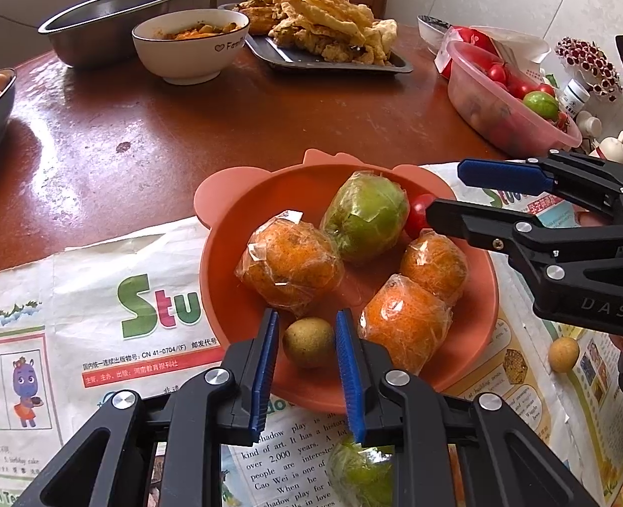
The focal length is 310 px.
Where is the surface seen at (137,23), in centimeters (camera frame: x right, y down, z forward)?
(-18.2, -24.1, 21.7)

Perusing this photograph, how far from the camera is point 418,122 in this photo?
28.0 cm

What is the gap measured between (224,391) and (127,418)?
2.8cm

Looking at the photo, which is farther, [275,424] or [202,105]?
[202,105]

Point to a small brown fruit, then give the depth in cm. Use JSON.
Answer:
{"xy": [308, 342], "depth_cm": 12.1}

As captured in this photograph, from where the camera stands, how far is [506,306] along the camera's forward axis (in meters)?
0.179

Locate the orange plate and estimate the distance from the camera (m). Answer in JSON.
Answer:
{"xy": [226, 246], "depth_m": 0.137}

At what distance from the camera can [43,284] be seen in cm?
12.0

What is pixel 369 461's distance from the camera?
89mm

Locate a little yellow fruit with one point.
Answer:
(563, 354)

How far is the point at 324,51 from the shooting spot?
305mm

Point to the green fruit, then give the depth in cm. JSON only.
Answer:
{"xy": [366, 216], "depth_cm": 14.3}

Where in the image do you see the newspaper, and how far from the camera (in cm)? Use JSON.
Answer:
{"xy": [56, 327], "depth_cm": 11.3}

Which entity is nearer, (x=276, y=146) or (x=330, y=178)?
(x=330, y=178)

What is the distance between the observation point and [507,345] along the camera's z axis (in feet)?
0.534

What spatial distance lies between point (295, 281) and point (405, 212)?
0.070 m

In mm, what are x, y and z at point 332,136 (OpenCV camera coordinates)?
(17, -93, 235)

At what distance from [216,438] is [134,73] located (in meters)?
0.342

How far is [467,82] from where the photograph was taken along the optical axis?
0.875 ft

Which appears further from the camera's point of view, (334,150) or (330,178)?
(334,150)

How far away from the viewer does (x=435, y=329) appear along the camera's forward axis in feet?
0.386

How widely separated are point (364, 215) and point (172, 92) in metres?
0.221

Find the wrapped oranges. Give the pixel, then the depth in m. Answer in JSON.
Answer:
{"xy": [288, 259], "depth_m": 0.125}
